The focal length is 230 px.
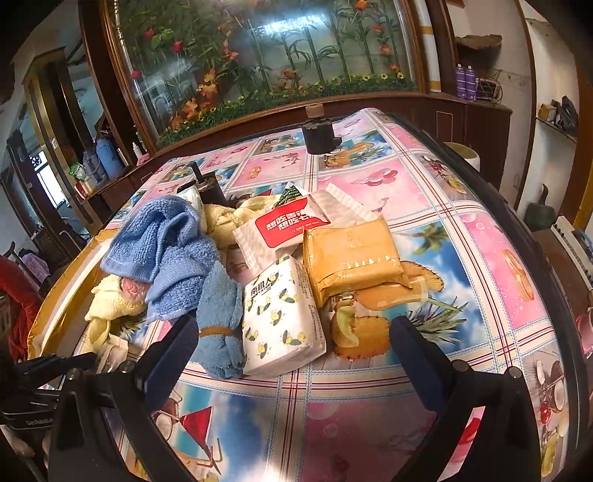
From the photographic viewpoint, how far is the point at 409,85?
0.93 m

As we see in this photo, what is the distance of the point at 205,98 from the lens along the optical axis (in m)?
1.08

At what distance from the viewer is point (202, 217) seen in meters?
0.21

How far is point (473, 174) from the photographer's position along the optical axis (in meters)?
0.23

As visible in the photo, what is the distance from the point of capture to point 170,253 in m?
0.16

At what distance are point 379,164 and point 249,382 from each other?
31.0 cm

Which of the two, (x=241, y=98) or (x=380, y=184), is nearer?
(x=380, y=184)

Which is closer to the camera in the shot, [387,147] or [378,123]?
[387,147]

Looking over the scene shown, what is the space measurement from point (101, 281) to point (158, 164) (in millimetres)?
1483

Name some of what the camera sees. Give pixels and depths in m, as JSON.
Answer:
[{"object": "banded blue cloth roll", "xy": [219, 326], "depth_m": 0.143}, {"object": "loose blue towel", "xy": [163, 245], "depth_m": 0.161}, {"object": "tablecloth", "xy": [482, 260], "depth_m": 0.142}, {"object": "lemon-print tissue pack", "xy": [278, 319], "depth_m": 0.131}, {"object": "tan taped parcel", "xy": [352, 260], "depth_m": 0.160}, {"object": "red-label wipes pack", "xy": [293, 223], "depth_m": 0.200}]

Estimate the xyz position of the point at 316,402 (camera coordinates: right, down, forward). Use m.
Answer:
(0.014, 0.095, 0.121)

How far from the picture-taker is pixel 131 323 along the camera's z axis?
0.20 meters

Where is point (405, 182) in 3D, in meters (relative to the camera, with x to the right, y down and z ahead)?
(0.137, -0.084, 0.247)

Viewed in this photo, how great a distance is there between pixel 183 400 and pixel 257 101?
4.653ft

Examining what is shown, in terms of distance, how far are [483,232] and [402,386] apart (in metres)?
0.15

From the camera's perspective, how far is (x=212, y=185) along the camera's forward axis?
0.855ft

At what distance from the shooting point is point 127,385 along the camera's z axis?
0.05m
